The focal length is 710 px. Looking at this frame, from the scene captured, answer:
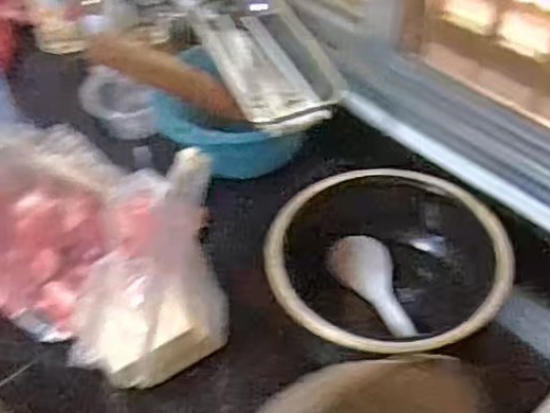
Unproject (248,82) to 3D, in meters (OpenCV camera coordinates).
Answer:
(-0.034, -0.158, 0.908)

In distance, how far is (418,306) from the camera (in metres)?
0.78

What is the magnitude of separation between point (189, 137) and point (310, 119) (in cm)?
15.8

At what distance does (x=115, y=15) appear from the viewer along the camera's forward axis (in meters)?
1.09

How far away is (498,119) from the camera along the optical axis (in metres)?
0.81

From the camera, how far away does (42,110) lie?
1.17 m

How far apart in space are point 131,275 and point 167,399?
222mm

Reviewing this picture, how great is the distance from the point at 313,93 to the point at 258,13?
7.06 inches

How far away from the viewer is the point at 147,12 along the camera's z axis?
1164mm

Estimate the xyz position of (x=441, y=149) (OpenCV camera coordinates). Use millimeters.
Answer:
(205, -70, 869)

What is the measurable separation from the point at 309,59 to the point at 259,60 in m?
0.07

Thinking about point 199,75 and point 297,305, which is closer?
point 297,305

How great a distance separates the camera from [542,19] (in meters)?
0.95

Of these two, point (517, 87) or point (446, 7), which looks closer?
point (517, 87)

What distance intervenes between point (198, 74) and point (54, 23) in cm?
38.2

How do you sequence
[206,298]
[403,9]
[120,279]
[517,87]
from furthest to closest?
[517,87]
[403,9]
[206,298]
[120,279]

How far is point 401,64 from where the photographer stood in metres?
0.85

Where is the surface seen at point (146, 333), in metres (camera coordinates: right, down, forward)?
(-0.117, 0.115, 0.640)

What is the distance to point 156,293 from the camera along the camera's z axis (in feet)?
2.04

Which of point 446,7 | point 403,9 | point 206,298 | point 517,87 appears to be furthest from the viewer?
point 446,7

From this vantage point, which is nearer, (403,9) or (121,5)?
(403,9)

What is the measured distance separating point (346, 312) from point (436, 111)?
27.1 cm

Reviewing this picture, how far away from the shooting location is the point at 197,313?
728mm
